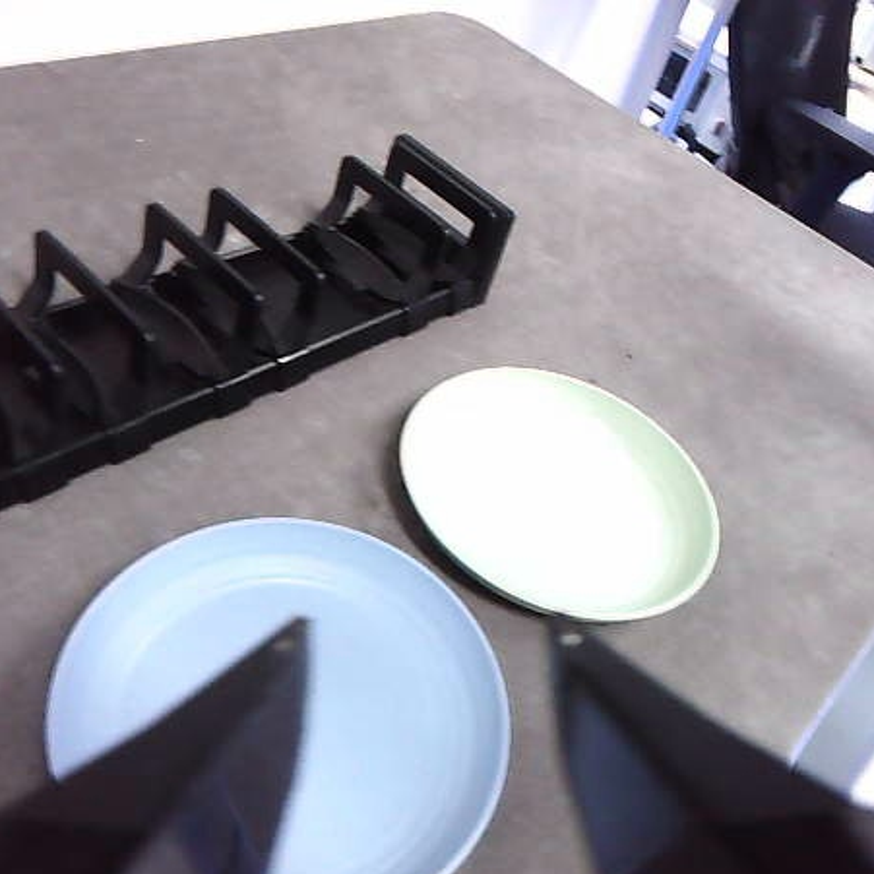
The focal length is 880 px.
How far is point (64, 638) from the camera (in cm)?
40.8
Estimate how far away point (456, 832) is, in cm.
37.5
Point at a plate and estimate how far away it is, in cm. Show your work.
Position in the image: (551, 485)
Edge pixels: (407, 419), (710, 570)
Apparent span = √((710 − 407)² + (570 − 419)²) = 339 px
Physical span ≈ 20.2 cm
Depth = focal length × physical span / apparent span = 880 × 20.2 / 339 = 52.4 cm
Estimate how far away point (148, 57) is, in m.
0.81
